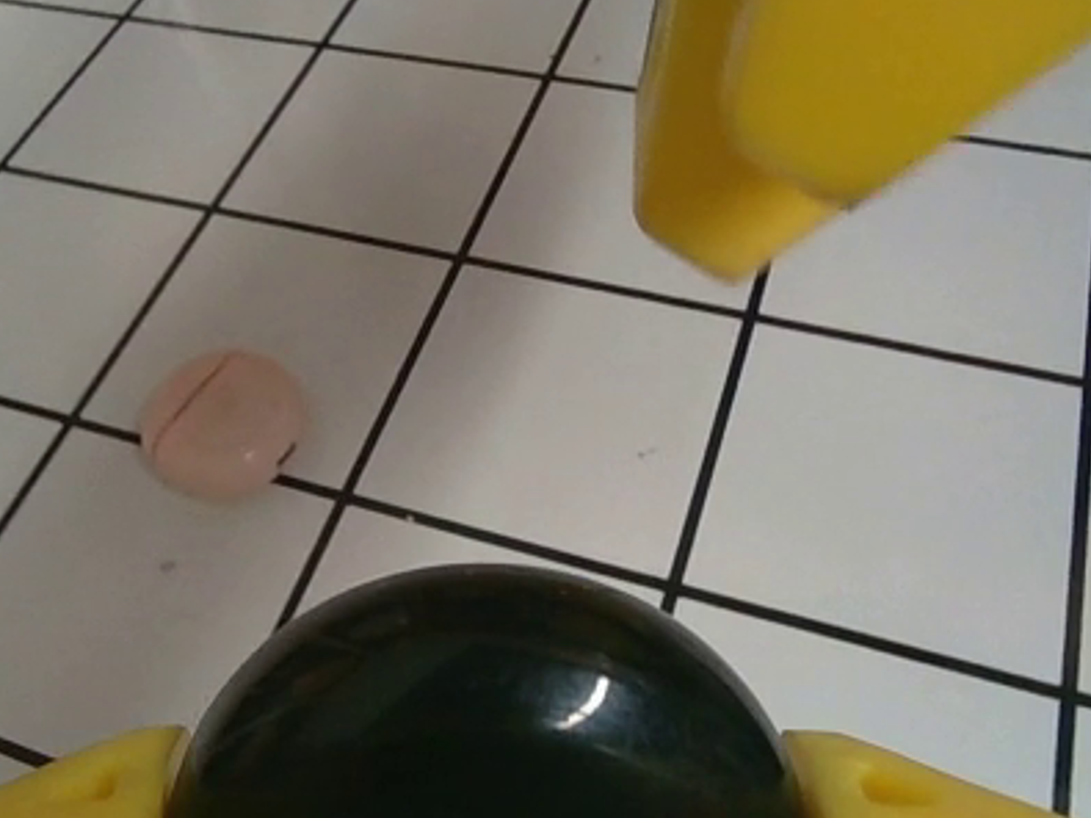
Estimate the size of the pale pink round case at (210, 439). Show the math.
Real size ≈ 4.9 cm
Endpoints: (176, 491), (265, 358)
Size in the image = sqrt((265 - 176)^2 + (491 - 358)^2) = 160 px
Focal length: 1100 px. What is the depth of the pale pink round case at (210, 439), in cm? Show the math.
Distance = focal length * real size / size in the image = 1100 * 4.9 / 160 = 33.7 cm
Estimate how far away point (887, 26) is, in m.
0.085
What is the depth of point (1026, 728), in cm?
26.7
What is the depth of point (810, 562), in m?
0.299
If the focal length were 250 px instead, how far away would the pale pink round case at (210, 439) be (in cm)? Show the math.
Distance = focal length * real size / size in the image = 250 * 4.9 / 160 = 7.7 cm
